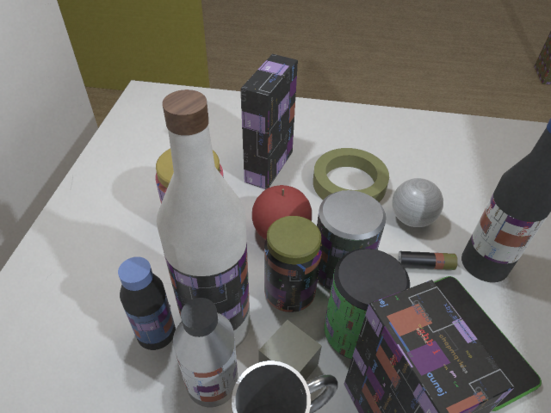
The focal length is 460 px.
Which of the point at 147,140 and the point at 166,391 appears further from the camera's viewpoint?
the point at 147,140

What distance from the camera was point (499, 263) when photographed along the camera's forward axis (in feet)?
1.805

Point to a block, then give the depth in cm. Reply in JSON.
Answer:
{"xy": [292, 349], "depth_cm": 46.4}

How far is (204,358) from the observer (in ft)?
1.297

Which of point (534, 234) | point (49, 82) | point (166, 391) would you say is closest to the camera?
point (166, 391)

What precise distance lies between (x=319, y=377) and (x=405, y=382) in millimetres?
85

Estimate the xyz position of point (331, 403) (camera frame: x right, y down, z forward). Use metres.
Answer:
(0.058, 0.202, 0.472)

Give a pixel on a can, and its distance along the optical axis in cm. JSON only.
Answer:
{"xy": [347, 228], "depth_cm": 49.0}

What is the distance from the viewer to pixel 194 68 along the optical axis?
1910mm

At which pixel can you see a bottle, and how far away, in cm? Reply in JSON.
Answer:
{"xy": [206, 353], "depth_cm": 39.4}

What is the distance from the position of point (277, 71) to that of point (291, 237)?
0.240 metres

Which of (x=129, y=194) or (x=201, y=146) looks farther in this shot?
(x=129, y=194)

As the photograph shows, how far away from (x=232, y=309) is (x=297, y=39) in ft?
7.190

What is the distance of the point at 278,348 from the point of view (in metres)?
0.465

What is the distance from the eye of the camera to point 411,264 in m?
0.578

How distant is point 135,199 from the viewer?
26.21 inches

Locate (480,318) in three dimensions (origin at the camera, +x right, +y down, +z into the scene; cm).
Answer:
(23.7, 13.0, 53.4)

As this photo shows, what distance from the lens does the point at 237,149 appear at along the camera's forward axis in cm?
74.6

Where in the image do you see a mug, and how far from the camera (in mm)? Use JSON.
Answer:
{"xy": [280, 390], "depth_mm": 437}

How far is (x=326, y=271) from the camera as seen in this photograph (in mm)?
540

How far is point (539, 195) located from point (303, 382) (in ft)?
1.000
